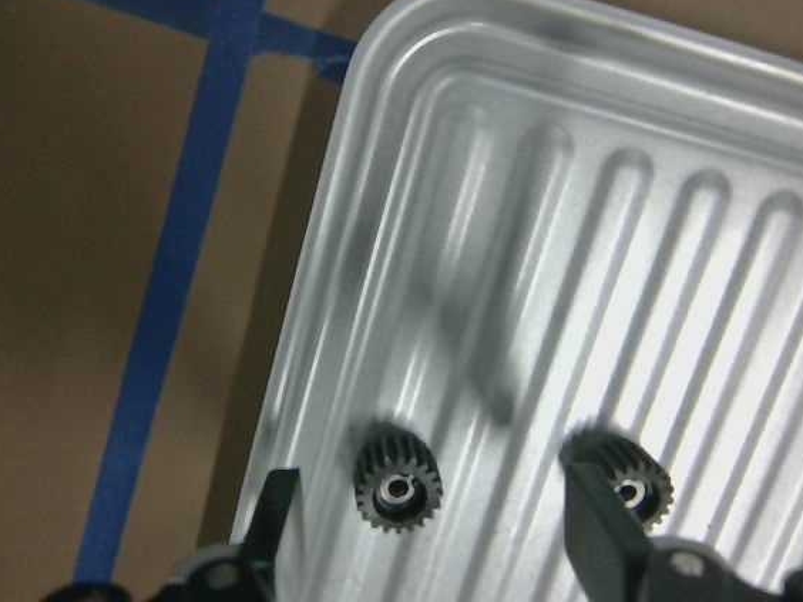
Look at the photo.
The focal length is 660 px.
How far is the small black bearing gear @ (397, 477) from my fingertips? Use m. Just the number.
0.010
